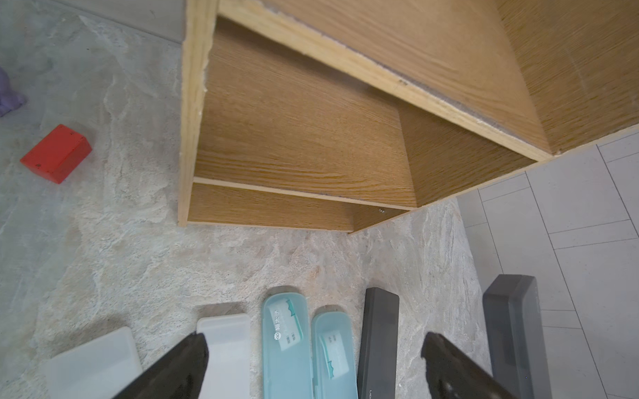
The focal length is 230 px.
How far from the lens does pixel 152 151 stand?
34.2 cm

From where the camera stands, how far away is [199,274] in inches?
12.84

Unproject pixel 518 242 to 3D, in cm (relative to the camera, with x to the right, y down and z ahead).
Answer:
(54.4, 11.1, 64.1)

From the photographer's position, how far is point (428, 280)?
0.569 metres

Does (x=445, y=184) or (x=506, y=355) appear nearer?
(x=506, y=355)

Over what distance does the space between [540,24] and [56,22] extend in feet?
1.955

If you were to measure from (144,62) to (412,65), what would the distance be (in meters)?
0.433

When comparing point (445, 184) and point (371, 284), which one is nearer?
point (445, 184)

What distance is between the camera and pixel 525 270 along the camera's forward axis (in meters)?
0.623

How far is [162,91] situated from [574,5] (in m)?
0.505

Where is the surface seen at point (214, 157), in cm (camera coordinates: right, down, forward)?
(-9.6, -3.5, 21.2)

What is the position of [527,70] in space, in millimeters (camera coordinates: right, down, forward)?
(209, -120, 242)

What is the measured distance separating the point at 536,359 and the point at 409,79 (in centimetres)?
24.7

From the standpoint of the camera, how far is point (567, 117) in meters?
0.217

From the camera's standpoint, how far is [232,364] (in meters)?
0.305

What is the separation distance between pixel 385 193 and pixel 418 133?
0.108 meters

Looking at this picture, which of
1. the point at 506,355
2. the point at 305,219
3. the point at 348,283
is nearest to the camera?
the point at 506,355

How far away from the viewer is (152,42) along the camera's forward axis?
1.287ft

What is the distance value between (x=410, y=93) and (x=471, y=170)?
0.670 feet

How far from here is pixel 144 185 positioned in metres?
0.324

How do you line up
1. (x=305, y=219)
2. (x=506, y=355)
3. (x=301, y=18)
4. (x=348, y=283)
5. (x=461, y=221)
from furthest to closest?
(x=461, y=221)
(x=348, y=283)
(x=305, y=219)
(x=506, y=355)
(x=301, y=18)

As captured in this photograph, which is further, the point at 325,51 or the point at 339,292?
the point at 339,292

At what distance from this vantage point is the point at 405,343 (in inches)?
18.80
